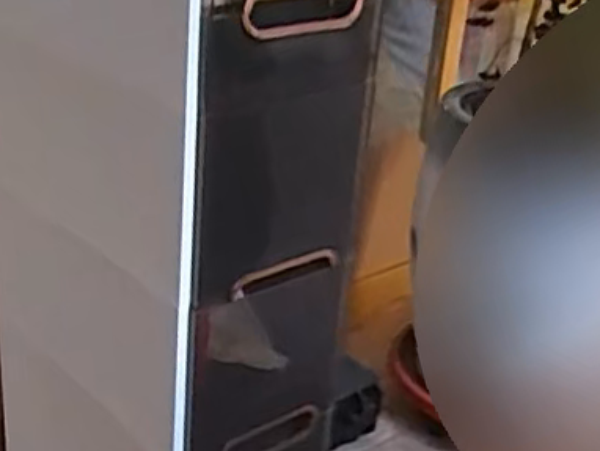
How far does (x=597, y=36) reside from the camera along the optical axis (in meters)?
1.453

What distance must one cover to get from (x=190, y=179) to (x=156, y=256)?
0.677ft

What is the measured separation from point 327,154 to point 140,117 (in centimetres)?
19.0

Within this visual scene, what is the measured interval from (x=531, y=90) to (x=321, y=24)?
2.663 ft

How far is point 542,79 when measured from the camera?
149.4 centimetres

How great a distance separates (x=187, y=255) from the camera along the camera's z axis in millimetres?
785

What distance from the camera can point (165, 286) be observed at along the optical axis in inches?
36.76

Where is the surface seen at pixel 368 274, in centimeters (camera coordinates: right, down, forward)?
(13.3, 9.8, 186.1)

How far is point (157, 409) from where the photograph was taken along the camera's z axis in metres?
1.036

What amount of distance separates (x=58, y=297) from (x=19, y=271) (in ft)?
0.205

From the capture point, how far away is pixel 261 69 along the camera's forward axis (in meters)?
0.771

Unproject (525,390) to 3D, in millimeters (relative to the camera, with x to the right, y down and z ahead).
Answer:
(395, 294, 1679)

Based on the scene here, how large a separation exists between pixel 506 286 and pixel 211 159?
3.174ft

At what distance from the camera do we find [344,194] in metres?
0.962

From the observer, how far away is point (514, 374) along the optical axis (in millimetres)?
1684

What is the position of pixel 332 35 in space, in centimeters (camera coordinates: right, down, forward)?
(2.6, -16.2, 79.6)

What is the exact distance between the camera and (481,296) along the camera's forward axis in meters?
1.691

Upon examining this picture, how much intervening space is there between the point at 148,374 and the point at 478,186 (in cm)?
79.6
